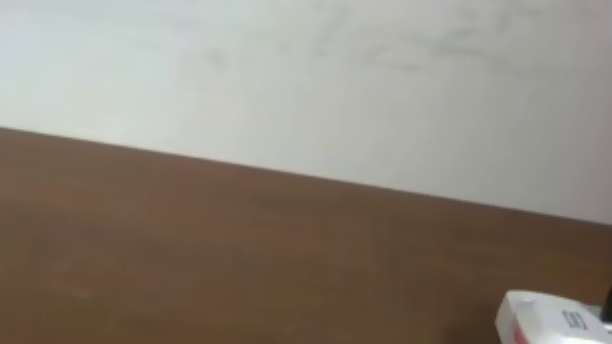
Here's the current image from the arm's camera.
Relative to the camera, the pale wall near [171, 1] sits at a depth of 22.6 inches.
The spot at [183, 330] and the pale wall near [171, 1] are 12.2 inches apart.
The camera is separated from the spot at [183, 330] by 15.4 inches.
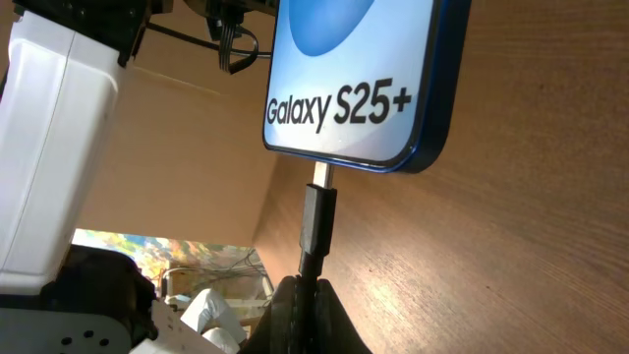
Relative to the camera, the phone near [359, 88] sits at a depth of 2.8 inches.
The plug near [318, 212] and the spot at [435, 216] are 13.5 inches apart.
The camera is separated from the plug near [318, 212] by 3.4 inches.
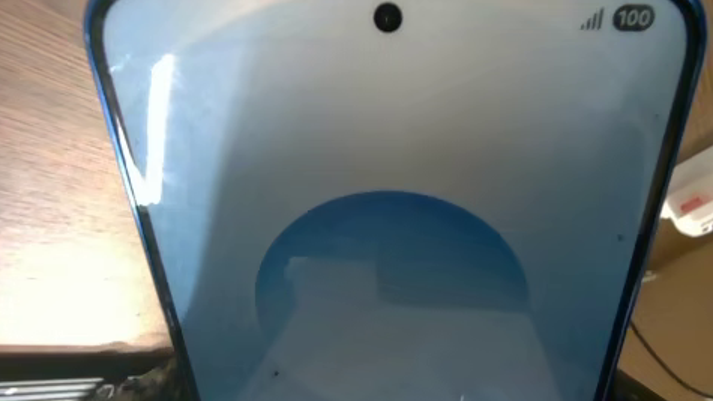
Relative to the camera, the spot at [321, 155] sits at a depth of 2.7 inches.
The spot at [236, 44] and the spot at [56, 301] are 13.6 inches apart.
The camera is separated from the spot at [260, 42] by 2.5 inches.
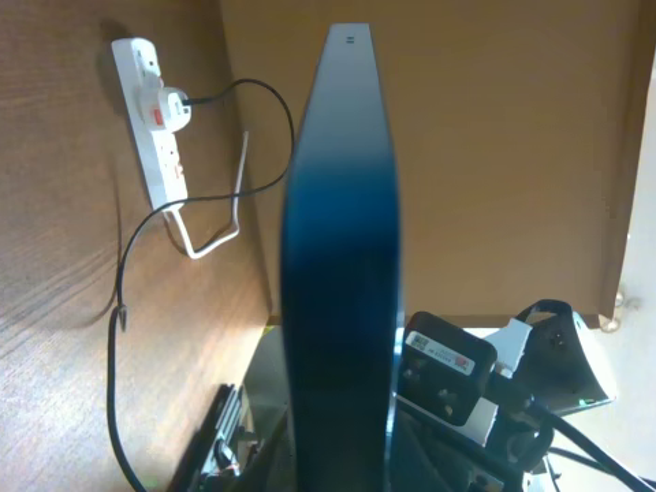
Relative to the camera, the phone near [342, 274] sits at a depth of 2.1 inches.
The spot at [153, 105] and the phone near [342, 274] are 21.0 inches apart.
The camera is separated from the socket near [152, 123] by 20.9 inches.
